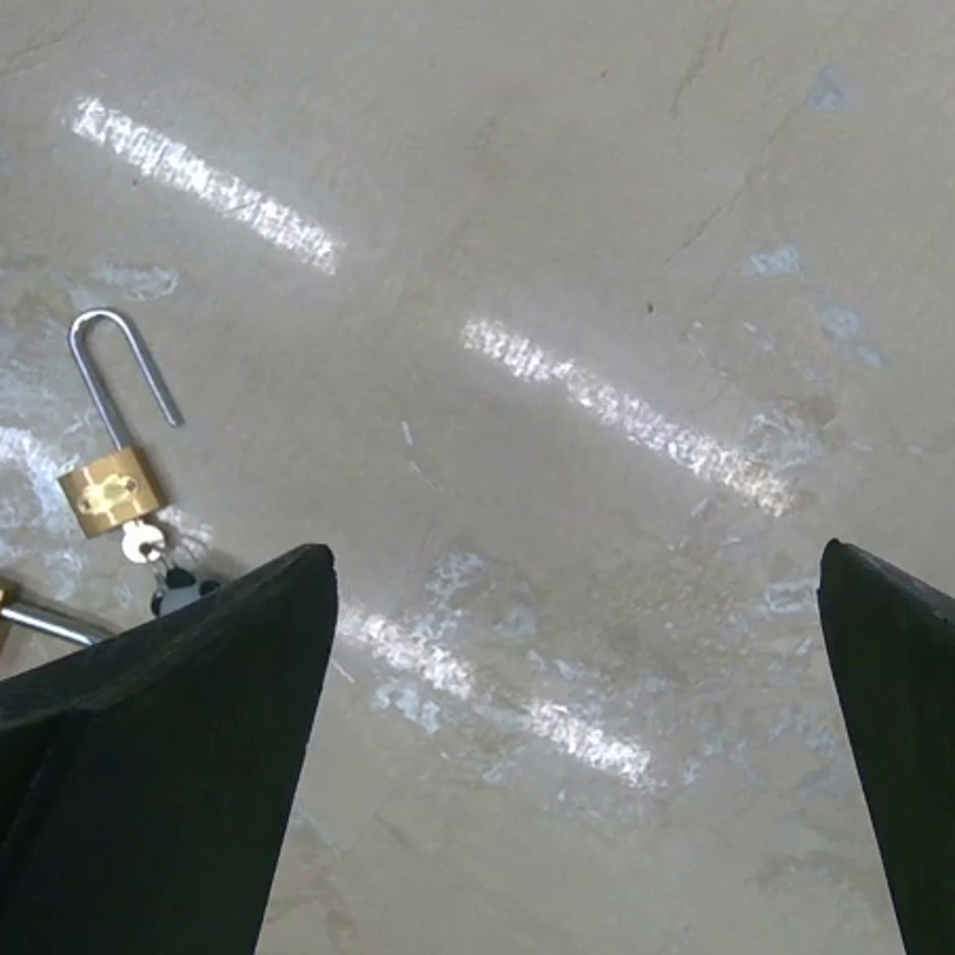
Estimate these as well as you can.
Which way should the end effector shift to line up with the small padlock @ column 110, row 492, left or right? Left
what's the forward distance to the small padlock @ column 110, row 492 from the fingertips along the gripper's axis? 0.108 m
